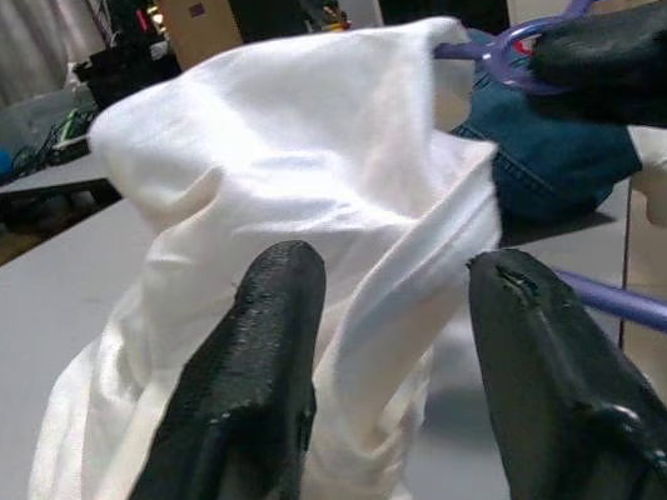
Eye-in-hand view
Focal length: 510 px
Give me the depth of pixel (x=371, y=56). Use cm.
17.5 cm

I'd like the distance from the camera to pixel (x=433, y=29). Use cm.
17.4 cm

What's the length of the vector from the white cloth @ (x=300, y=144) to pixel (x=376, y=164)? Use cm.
3.3 cm

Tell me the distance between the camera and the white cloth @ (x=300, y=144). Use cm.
17.2 cm

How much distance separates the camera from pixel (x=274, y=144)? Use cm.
17.4 cm

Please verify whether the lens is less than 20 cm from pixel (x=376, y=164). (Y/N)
Y

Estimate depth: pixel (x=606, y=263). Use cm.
30.7 cm

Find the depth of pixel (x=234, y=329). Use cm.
6.9 cm

